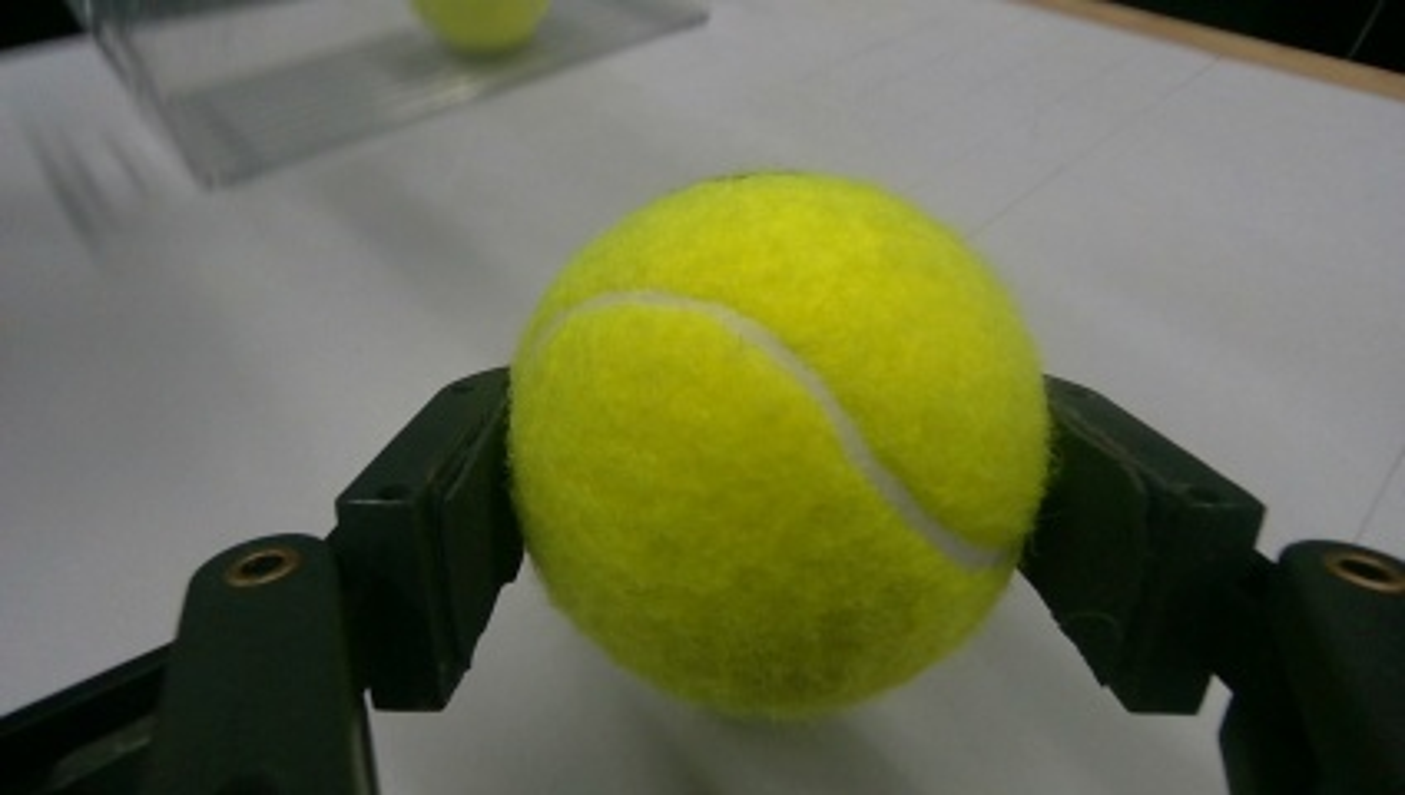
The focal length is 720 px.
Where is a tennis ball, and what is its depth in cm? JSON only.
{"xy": [777, 425], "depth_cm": 6.4}
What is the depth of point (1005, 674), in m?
0.132
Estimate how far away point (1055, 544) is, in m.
0.082
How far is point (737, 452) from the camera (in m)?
0.065
